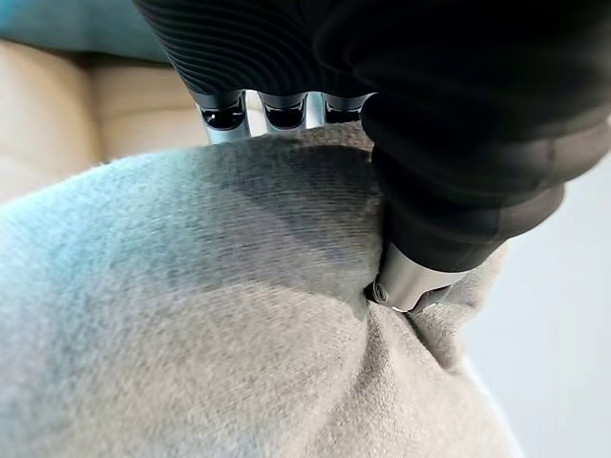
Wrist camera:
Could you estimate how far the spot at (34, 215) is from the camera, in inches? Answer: 3.6
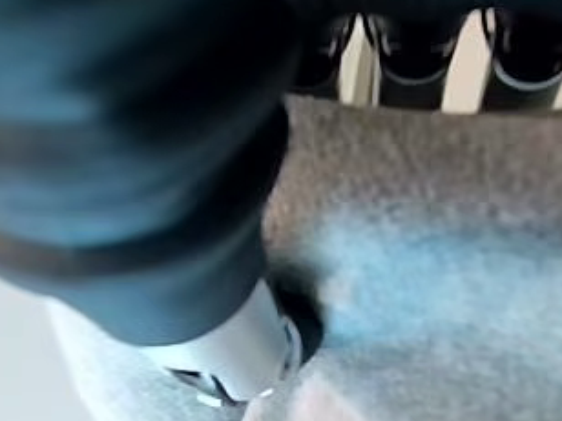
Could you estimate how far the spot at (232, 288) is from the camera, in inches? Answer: 3.6
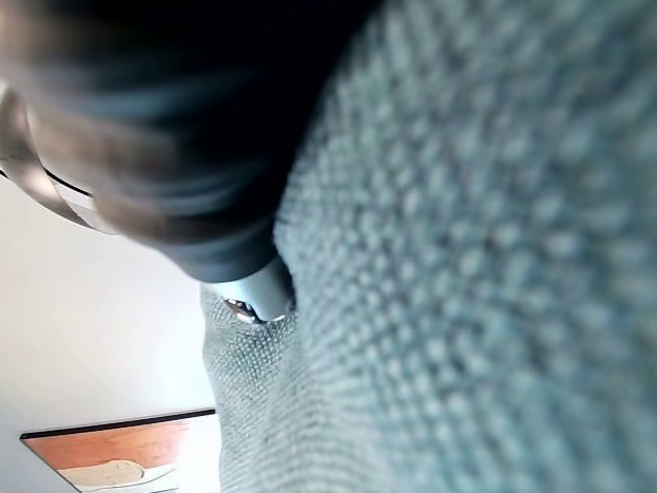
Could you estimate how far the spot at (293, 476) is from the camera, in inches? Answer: 3.8
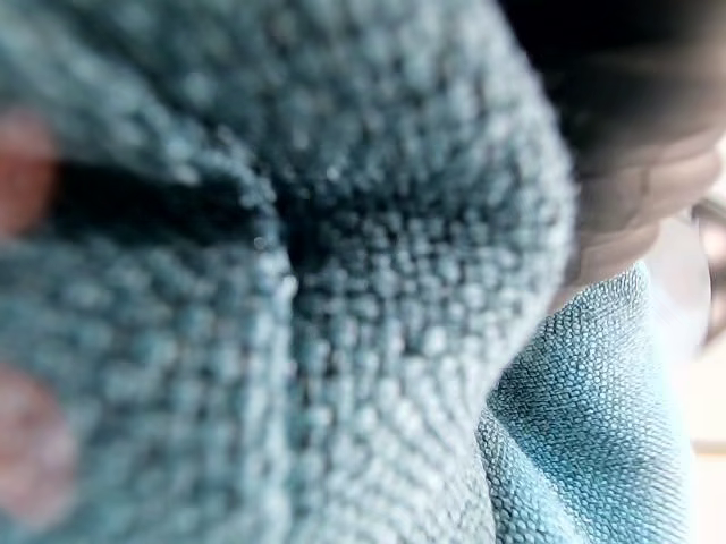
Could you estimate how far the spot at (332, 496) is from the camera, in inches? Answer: 1.8
